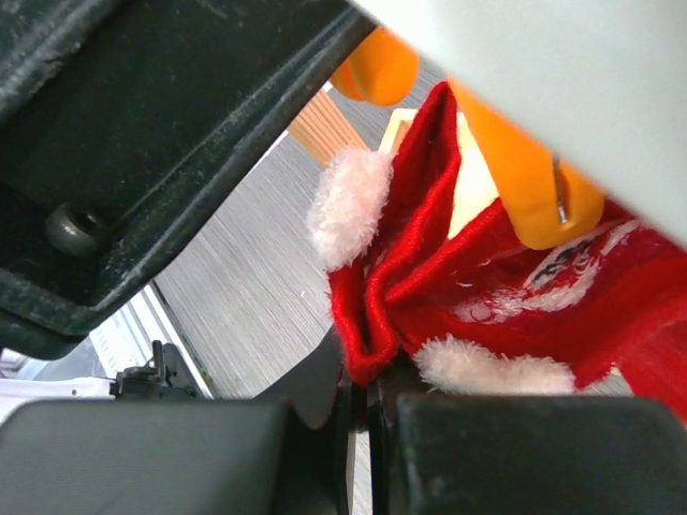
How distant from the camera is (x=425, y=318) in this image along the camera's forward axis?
9.9 cm

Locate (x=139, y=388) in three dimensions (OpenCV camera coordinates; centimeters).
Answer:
(-22.7, 14.7, 52.7)

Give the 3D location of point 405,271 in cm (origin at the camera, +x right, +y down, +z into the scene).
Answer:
(1.3, 0.3, 9.8)

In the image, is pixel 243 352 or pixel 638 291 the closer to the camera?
pixel 638 291

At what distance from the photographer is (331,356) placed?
0.10 metres

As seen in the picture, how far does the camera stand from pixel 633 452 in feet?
0.10

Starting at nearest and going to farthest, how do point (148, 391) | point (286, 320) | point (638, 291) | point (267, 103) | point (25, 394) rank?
1. point (267, 103)
2. point (638, 291)
3. point (25, 394)
4. point (148, 391)
5. point (286, 320)

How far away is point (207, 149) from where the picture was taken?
0.06 metres

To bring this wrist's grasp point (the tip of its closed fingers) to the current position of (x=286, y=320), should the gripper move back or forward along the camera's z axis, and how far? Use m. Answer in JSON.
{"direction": "forward", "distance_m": 0.454}

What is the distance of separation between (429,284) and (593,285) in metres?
0.03

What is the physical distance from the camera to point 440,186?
98 millimetres

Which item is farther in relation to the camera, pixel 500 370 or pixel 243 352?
pixel 243 352

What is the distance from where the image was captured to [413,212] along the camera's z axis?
10.3 cm

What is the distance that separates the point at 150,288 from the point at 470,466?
759 mm

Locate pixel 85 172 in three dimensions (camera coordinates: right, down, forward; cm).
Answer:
(-3.2, -1.1, 6.0)

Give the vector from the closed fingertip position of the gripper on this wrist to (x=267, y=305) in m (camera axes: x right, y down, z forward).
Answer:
(-0.105, 0.044, 0.474)

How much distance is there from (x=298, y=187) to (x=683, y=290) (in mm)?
605

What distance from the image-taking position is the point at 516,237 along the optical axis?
0.09 m

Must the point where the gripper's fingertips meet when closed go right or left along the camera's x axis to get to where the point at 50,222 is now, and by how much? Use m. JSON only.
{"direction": "left", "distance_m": 0.042}

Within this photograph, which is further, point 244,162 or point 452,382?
point 452,382

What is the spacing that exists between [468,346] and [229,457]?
0.07m

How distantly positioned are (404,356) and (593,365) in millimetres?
38

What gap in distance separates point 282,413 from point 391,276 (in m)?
0.06

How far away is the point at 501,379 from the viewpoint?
3.48 inches

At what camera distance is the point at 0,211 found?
0.181 feet

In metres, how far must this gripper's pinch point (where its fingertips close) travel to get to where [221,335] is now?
0.53

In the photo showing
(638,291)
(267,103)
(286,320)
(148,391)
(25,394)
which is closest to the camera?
(267,103)
